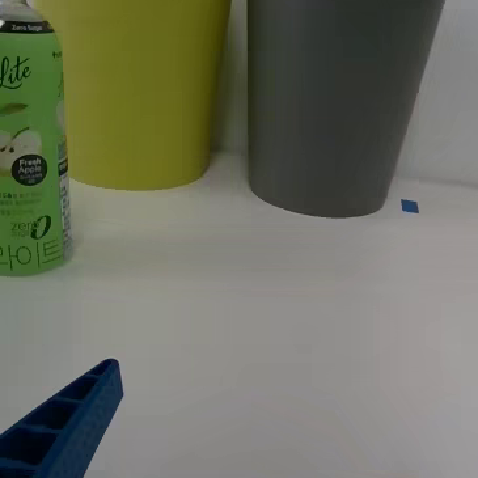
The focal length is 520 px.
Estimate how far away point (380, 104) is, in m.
0.486
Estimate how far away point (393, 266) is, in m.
0.451
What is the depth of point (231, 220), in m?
0.490
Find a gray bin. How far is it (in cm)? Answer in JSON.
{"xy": [334, 83], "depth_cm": 46.4}
